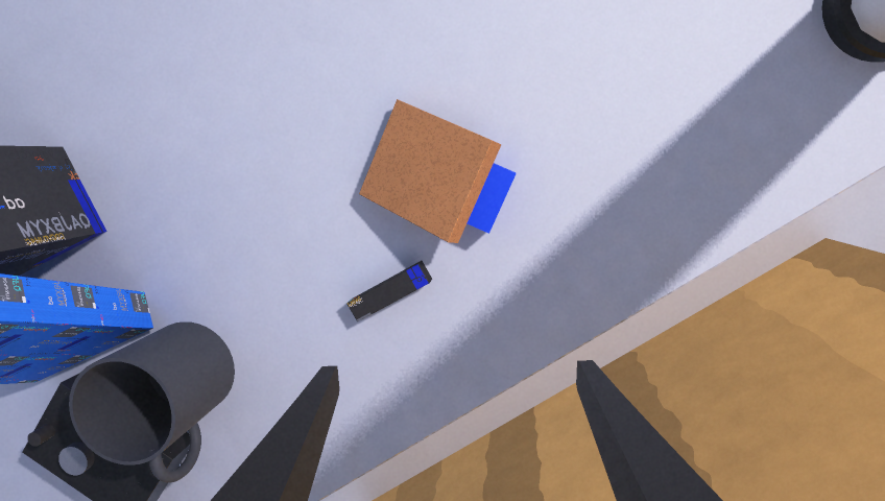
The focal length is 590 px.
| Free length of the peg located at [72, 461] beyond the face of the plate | 0.4 inches |
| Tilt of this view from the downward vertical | 11° |
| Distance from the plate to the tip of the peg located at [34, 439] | 0.7 inches |
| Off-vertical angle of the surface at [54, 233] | 0° |
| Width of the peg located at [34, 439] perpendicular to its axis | 0.5 inches |
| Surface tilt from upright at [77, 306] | 0° |
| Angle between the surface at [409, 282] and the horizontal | 0° |
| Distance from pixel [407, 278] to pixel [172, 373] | 8.1 inches |
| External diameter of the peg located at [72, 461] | 1.1 inches |
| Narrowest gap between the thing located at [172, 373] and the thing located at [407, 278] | 5.2 inches |
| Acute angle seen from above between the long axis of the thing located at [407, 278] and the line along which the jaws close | 28° |
